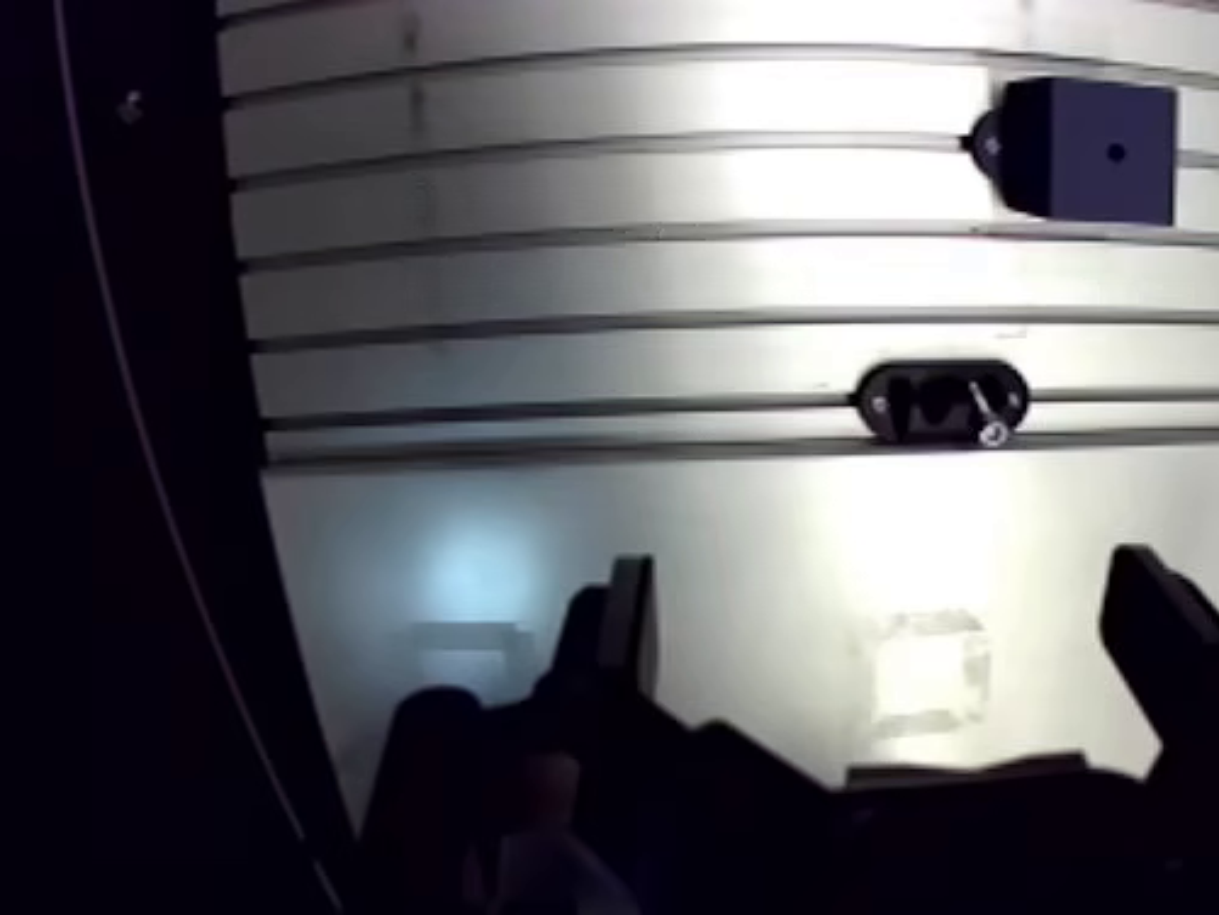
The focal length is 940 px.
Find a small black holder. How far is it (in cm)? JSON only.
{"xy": [908, 402], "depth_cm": 52.7}
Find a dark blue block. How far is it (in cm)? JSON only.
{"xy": [1083, 181], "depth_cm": 43.0}
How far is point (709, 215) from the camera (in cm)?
50.1
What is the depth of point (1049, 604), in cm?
58.3
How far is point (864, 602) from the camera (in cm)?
57.7
